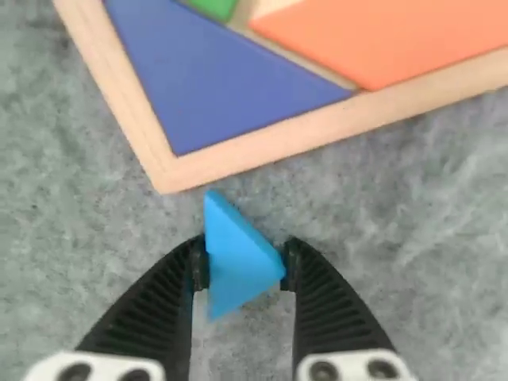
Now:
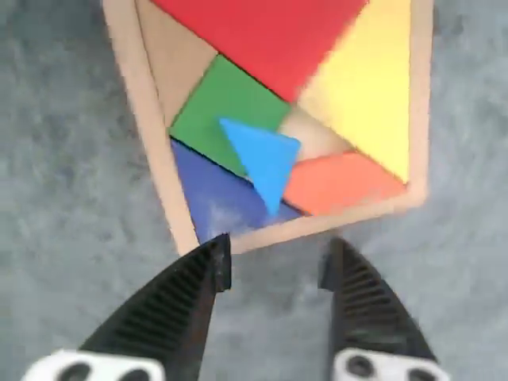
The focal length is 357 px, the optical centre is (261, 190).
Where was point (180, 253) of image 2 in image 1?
[152, 167]
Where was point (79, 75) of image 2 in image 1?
out of view
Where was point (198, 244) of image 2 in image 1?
[178, 150]
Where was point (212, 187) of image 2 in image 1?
[181, 43]
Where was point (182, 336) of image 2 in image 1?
on the gripper
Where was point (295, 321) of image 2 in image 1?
[353, 272]
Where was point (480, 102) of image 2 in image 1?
out of view
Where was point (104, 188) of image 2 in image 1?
[22, 67]
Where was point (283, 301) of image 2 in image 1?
[331, 242]
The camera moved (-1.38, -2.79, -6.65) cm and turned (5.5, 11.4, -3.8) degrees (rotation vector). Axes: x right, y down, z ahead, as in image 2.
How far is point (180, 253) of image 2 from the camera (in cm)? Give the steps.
In image 1: (152, 167)
Lens distortion: small
Corrected for the turn = (152, 167) rotated by (-5.5, -11.4, 3.8) degrees = (69, 191)
Parallax in x = 69 - 180 = -111 px
Pixels from centre = 69 - 261 = -192 px
Depth = (focal length * move right - pixels from centre * move ahead) / parallax = (357 * (-1.38) - (-192) * (-6.65)) / (-111) = (-492.66 - 1276.8) / (-111) = -1769.46 / (-111) = 15.9 cm
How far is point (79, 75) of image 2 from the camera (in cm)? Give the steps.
In image 1: out of view, so can't triangulate
Depth ≈ 13.3 cm
